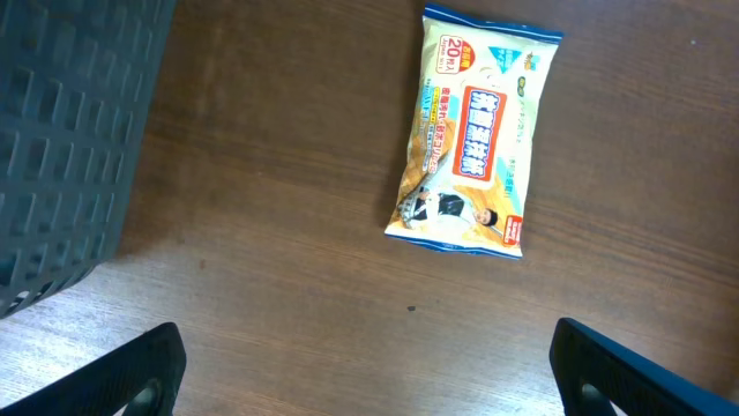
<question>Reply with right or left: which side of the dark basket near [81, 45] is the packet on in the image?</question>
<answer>right</answer>
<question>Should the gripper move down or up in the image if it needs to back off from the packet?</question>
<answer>down</answer>
